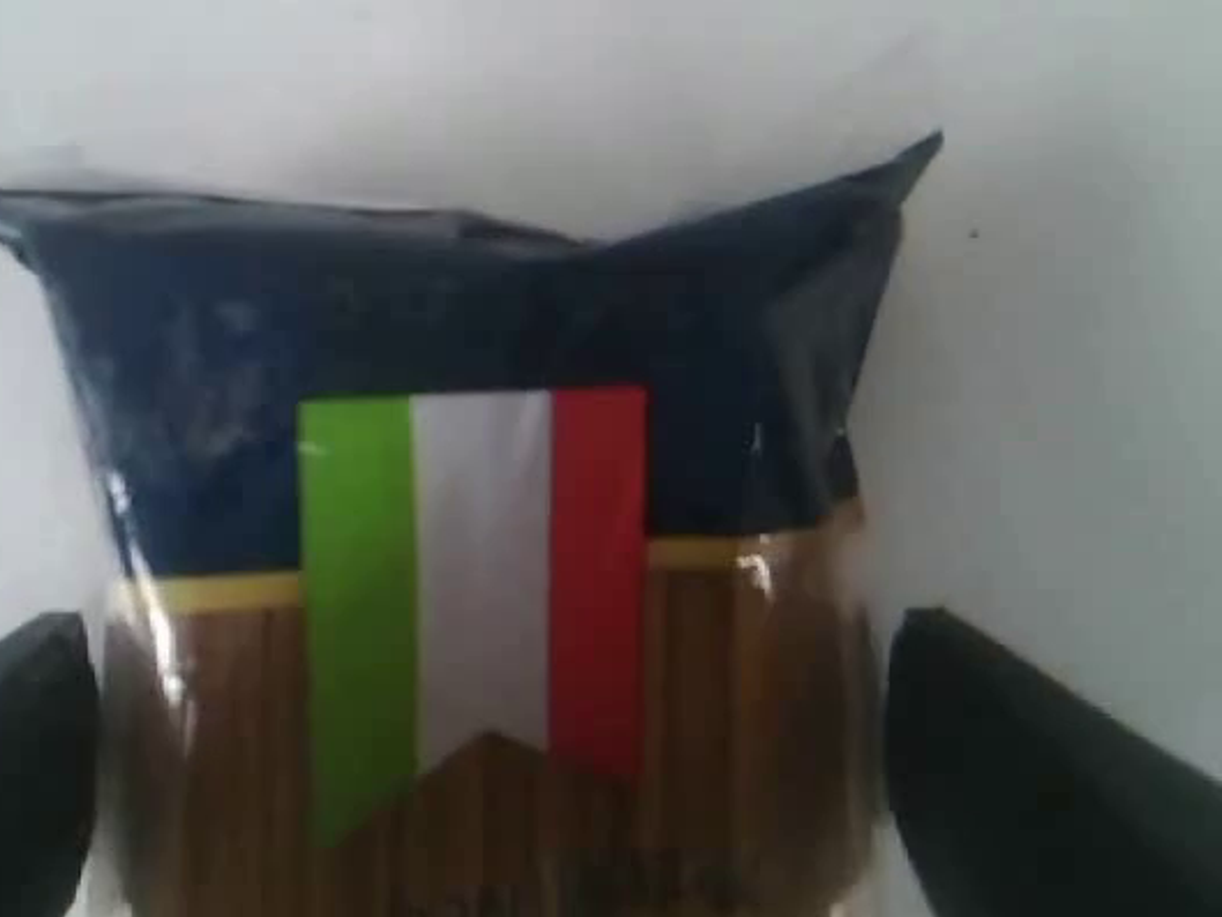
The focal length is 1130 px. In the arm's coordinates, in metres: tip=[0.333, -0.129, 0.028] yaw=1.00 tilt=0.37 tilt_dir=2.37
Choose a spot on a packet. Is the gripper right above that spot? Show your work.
Packet: pixel (483, 583)
Spot straight below the gripper: (498, 689)
Offset right in the picture ≈ -0.004 m
Offset up in the picture ≈ 0.015 m
Picture right, in the arm's axes = (cos(yaw), sin(yaw)) = (cos(1.00), sin(1.00)) = (0.540, 0.841)
Picture up, in the arm's axes = (-sin(yaw), cos(yaw)) = (-0.841, 0.540)
Move = offset right * picture right + offset up * picture up = -0.004 * (0.540, 0.841) + 0.015 * (-0.841, 0.540) = (-0.015, 0.005) m
Target = tip + move = (0.333, -0.129) + (-0.015, 0.005) = (0.318, -0.124) m
Length of the move = sqrt((-0.015)^2 + 0.005^2) = 0.016 m
Lined up (within 0.02 m)? 0.016 < 0.02, so yes
